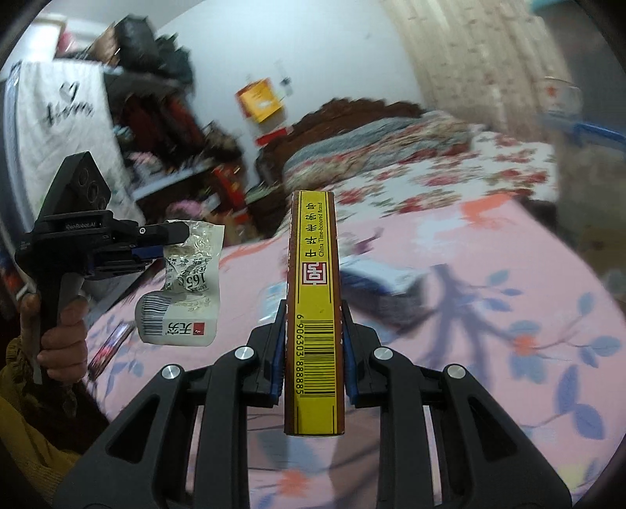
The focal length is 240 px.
In this image, the depth of the crumpled wrapper located at <184, 298> is roughly 16 cm.
Comparing the yellow box located at <315, 313> with the pink bed located at <509, 305>, the nearer to the camera is the yellow box.
Looking at the point at <388, 62> and the point at <366, 332>, what sits nearer the lens is the point at <366, 332>.
Of the point at <295, 109> and the point at <292, 312>, the one sitting further away is the point at <295, 109>.
Taking depth into account, the pink bed located at <509, 305> and the point at <258, 154> are 246 cm apart.
